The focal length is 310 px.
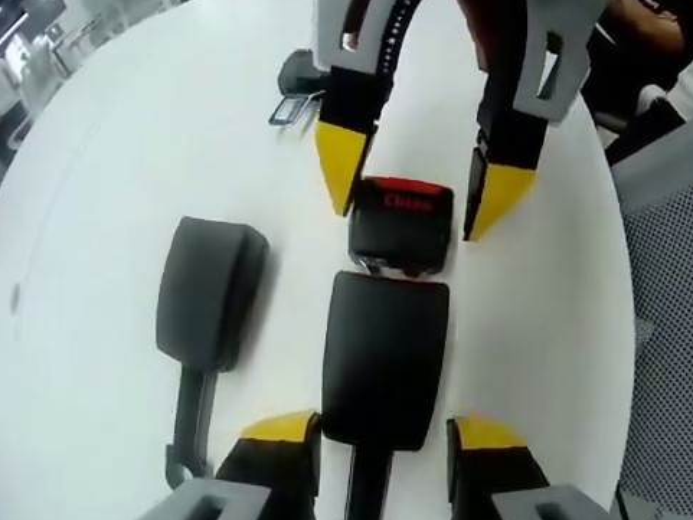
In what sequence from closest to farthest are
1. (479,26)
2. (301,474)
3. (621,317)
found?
1. (301,474)
2. (479,26)
3. (621,317)

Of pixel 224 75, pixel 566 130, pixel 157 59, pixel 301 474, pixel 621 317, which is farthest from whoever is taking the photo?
pixel 157 59

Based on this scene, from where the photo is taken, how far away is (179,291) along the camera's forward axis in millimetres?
130

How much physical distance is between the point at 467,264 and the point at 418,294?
0.152 feet

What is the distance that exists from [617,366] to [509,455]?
0.12 meters

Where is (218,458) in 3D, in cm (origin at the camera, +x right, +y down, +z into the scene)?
(-7.0, 10.2, 12.5)

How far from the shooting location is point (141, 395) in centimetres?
13.9

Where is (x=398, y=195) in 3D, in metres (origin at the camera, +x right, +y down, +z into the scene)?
(0.023, -0.029, 0.133)

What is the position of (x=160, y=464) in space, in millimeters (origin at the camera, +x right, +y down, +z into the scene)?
(-114, 117, 124)

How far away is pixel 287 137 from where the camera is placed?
0.19m

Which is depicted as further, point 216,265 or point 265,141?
point 265,141

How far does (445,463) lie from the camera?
0.12 m

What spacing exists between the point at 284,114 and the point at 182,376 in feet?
0.58

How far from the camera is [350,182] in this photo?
0.12 meters

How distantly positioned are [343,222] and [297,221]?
0.084 ft

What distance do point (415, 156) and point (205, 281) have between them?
5.37 inches

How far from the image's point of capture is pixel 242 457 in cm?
6.8

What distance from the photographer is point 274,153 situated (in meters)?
0.18

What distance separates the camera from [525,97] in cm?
8.3

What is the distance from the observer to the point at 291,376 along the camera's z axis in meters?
0.14

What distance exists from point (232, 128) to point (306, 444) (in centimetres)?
20.4

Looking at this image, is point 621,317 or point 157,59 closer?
point 621,317
